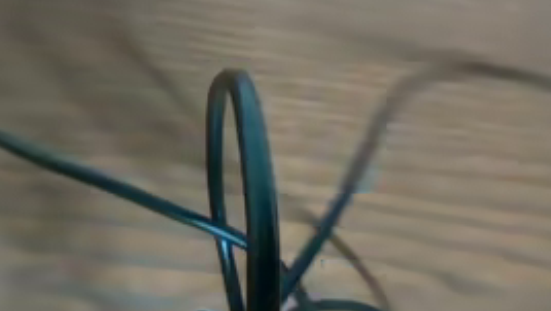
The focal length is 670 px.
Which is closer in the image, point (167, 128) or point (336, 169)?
point (167, 128)

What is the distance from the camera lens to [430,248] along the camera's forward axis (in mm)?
352

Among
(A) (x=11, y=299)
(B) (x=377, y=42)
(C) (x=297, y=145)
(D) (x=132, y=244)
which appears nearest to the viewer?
(A) (x=11, y=299)

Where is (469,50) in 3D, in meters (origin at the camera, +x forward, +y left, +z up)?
(0.387, -0.111, 0.060)

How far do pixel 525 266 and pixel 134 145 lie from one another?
22.3cm

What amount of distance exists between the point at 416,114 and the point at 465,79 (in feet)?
0.13

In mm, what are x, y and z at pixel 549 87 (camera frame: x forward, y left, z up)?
(403, -163, 40)

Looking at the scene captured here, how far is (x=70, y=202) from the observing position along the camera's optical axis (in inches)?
11.52

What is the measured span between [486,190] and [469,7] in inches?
4.24

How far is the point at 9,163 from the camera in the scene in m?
0.29

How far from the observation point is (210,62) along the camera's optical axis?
1.081 ft

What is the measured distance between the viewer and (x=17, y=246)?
28.1 cm

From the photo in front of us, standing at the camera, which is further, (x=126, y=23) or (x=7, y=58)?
(x=126, y=23)

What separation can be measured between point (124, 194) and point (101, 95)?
0.155ft

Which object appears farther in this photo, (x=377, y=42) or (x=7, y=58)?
(x=377, y=42)

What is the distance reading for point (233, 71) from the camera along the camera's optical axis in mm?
329

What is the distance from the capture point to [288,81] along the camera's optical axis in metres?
0.34

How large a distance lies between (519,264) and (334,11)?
172mm

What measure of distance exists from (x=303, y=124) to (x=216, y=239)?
76 millimetres

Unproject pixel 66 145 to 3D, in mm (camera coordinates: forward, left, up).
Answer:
(297, 93, 5)

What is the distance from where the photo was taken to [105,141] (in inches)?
11.95

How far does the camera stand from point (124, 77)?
1.024 ft

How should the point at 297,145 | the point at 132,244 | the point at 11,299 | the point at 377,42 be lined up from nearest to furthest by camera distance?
the point at 11,299 < the point at 132,244 < the point at 297,145 < the point at 377,42
